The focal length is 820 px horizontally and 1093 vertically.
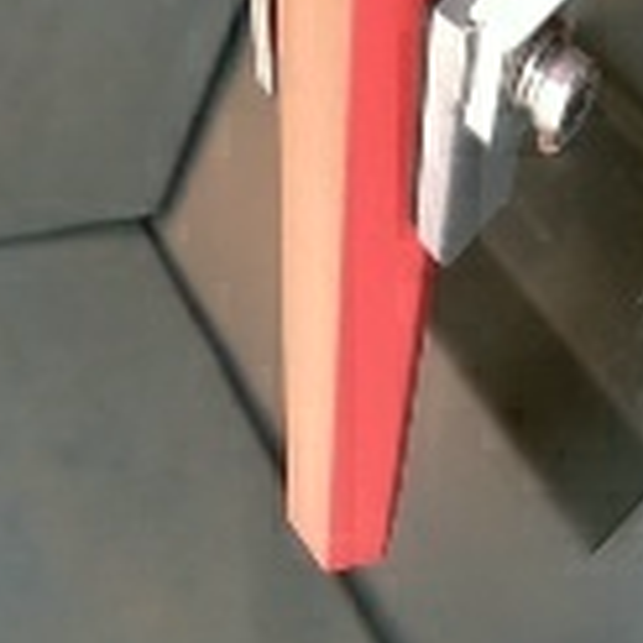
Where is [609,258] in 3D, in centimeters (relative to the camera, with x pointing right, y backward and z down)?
(11.5, -32.1, -1.9)

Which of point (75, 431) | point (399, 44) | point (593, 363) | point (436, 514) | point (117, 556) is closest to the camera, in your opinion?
point (399, 44)

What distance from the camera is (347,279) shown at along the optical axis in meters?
0.149

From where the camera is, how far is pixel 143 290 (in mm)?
501

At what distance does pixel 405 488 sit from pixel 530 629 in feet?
0.251

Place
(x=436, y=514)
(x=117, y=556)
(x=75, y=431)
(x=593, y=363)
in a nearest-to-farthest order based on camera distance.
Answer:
(x=593, y=363) < (x=436, y=514) < (x=117, y=556) < (x=75, y=431)

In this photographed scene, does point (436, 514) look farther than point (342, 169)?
Yes

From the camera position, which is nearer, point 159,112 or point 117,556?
point 117,556

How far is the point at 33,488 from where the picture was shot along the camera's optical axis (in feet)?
1.491

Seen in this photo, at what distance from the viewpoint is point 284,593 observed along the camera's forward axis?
414mm

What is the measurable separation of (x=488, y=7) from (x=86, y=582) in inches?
14.87

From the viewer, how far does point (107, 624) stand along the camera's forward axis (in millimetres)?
419

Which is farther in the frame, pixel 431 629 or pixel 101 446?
pixel 101 446

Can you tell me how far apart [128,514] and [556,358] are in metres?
0.237

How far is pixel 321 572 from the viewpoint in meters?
0.417

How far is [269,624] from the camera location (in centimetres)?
41.0

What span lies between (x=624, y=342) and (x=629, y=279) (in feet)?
0.061

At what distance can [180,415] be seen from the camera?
0.463m

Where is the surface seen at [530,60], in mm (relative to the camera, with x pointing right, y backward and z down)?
(28, -107, -26)

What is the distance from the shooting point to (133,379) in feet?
1.561

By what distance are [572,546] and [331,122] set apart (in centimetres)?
25.3

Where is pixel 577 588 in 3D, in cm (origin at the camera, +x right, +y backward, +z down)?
(10.7, -34.1, 8.4)

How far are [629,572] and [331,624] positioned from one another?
0.483 ft
